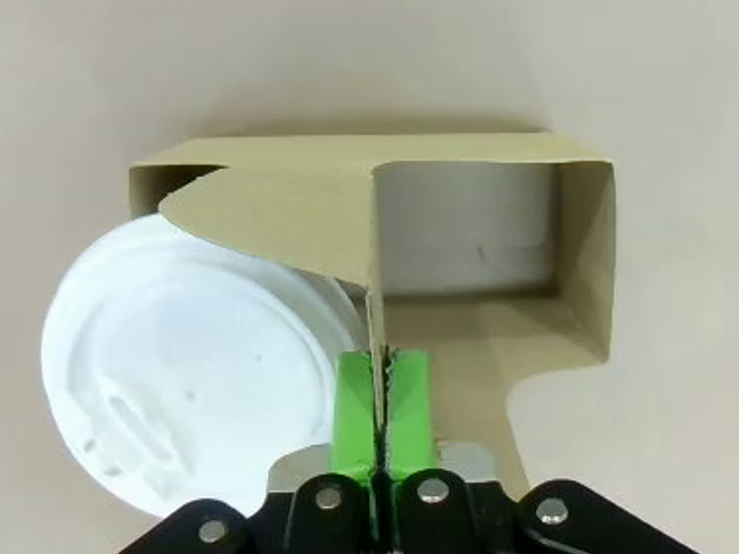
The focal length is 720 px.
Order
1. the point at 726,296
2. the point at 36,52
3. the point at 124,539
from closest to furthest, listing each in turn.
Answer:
the point at 36,52 → the point at 726,296 → the point at 124,539

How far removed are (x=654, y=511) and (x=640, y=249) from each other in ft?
0.559

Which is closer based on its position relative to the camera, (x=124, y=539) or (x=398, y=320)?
(x=398, y=320)

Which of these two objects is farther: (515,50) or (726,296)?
(726,296)

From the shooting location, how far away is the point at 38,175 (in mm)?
344

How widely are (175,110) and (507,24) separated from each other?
0.542 feet

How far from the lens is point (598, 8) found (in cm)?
31.9

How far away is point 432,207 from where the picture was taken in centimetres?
34.9

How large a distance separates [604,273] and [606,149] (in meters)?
0.066

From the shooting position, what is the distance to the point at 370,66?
328 mm

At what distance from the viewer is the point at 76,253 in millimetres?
356

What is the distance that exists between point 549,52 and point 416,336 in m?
0.151

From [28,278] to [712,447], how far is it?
40.3 centimetres

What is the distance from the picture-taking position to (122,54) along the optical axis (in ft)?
1.069

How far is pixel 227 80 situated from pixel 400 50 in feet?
0.274

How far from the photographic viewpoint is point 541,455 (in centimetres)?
39.1

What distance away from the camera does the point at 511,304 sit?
1.191ft

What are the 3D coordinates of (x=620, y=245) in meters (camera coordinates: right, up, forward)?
(0.129, 0.015, 0.354)

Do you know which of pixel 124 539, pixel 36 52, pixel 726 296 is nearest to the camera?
pixel 36 52

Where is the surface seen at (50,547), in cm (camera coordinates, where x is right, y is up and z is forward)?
(-20.5, -17.9, 41.6)

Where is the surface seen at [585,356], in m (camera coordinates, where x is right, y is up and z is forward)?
(0.101, -0.038, 0.329)

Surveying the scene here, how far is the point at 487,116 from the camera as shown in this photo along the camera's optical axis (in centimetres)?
33.6
